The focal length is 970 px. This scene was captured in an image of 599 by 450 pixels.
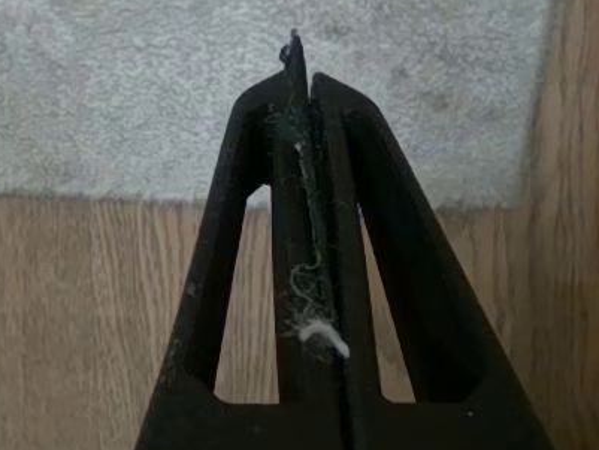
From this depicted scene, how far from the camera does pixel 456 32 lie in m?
0.471

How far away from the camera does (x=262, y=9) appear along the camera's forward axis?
1.518ft

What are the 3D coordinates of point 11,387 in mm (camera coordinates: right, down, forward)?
(-172, 97, 562)

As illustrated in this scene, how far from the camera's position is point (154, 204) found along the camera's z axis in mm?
514

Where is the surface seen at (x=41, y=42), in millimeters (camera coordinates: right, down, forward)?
(-130, -90, 465)

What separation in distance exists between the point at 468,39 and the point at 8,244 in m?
0.267

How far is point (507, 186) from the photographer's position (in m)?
0.509

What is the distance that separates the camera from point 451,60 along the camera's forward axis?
1.565ft

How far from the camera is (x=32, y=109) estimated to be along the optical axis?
1.568ft

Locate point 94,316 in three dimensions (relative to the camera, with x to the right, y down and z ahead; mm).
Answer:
(-118, 52, 544)

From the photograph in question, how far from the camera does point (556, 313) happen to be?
56.1cm

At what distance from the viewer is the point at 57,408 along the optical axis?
57.0 cm

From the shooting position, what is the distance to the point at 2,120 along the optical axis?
1.573 feet

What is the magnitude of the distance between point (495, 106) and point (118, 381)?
0.265m
